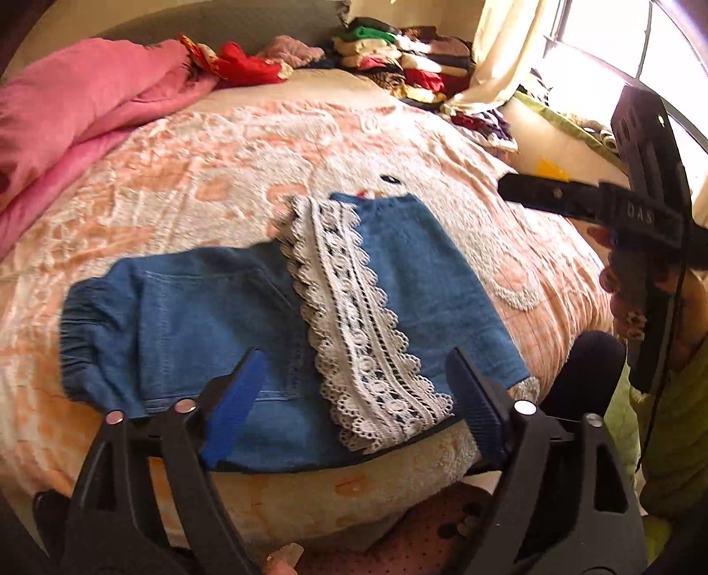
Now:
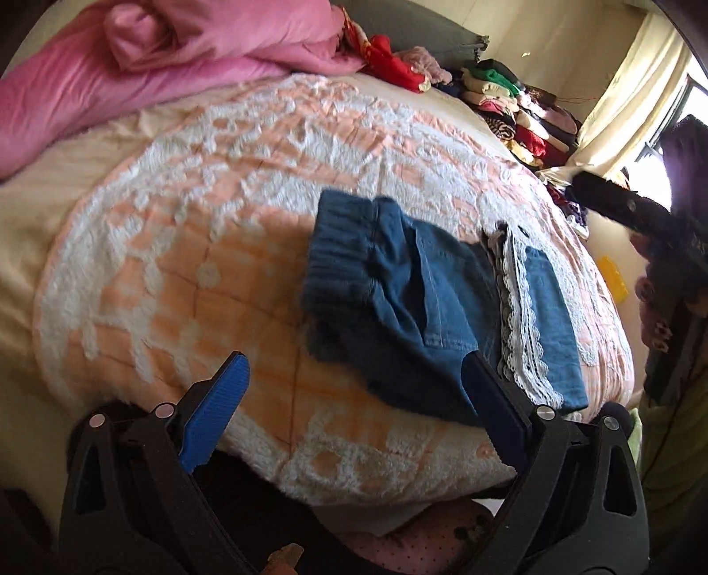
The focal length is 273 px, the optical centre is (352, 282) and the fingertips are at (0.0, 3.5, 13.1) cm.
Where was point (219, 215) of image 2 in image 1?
[47, 331]
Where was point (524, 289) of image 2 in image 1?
[351, 267]
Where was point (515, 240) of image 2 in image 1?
[322, 210]
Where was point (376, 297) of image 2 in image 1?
[87, 383]
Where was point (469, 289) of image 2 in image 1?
[254, 305]
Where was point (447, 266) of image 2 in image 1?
[216, 292]
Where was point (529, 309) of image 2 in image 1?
[370, 289]
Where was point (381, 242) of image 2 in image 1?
[103, 319]
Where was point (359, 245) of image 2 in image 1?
[82, 332]
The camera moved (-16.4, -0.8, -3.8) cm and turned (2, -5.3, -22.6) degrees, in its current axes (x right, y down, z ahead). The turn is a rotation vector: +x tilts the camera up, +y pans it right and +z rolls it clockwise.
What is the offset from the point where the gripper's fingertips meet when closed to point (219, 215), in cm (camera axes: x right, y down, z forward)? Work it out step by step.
In image 1: (47, 331)
Lens distortion: too large to triangulate
Estimated depth ~ 18.6 cm
Right of the camera ~ -10.2 cm
Down from the camera ~ -5.1 cm
Offset = (right, down, depth) - fingertips = (-10.2, -5.1, 18.6) - (0.0, 3.5, 13.1) = (-10.2, -8.6, 5.5) cm
Between the fingers? no
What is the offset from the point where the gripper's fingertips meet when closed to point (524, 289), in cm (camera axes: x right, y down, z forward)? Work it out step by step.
In image 1: (351, 267)
Lens distortion: too large to triangulate
Estimated depth ~ 24.3 cm
Right of the camera ~ 17.8 cm
Down from the camera ~ 0.8 cm
Offset = (right, down, depth) - fingertips = (17.8, 0.8, 24.3) - (0.0, 3.5, 13.1) = (17.8, -2.7, 11.2) cm
Between the fingers? no
